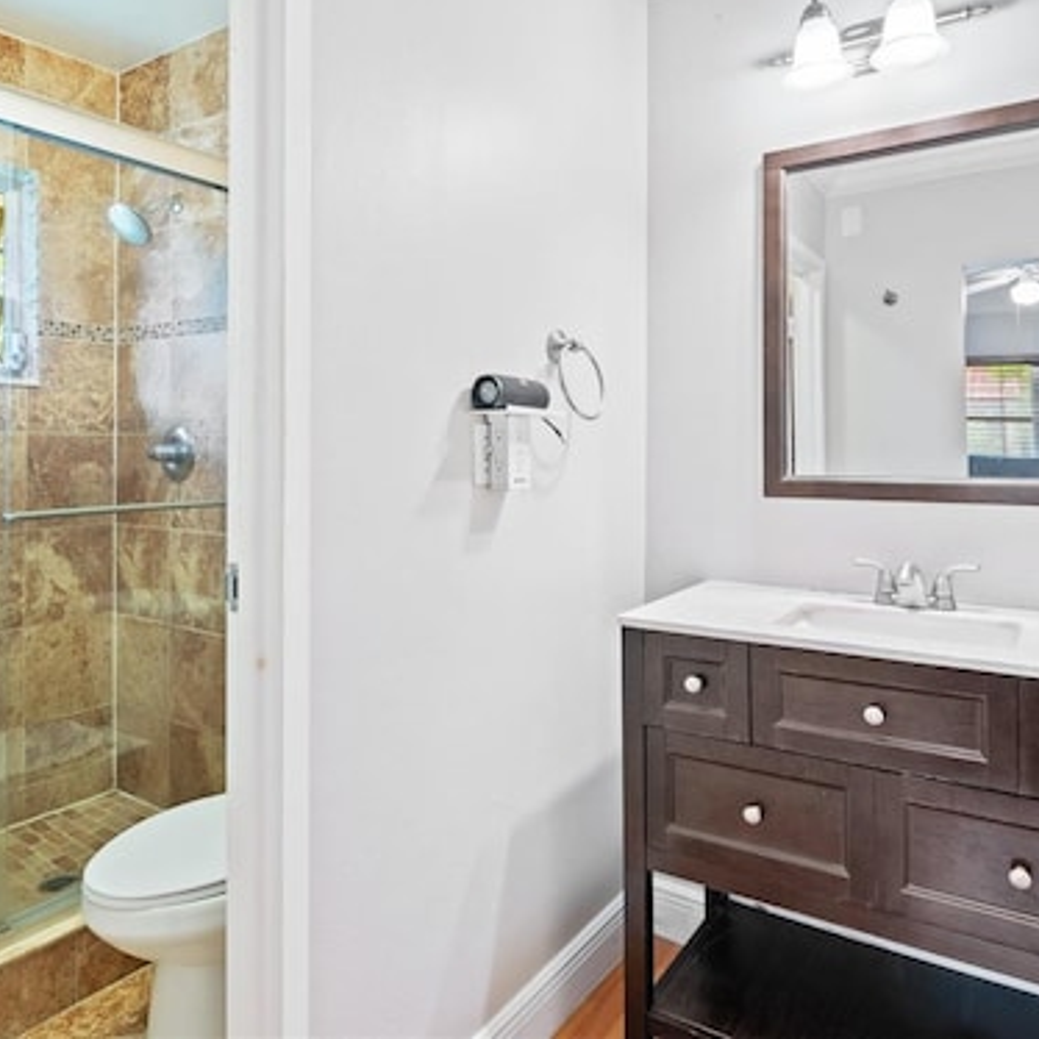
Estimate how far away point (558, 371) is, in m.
1.886
